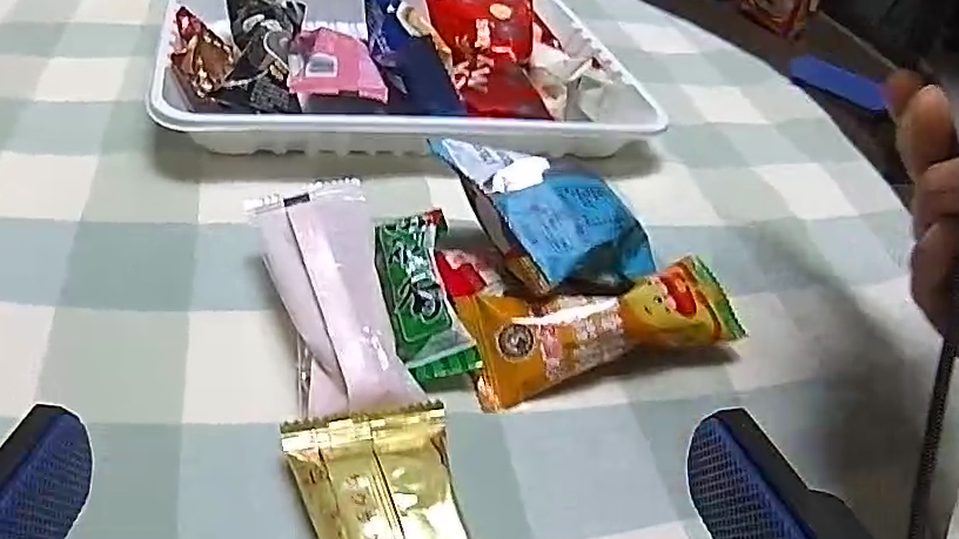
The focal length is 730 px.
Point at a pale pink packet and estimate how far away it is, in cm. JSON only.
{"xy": [330, 290], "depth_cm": 27.1}
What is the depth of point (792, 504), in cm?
8.1
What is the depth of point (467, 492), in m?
0.235
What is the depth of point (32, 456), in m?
0.091
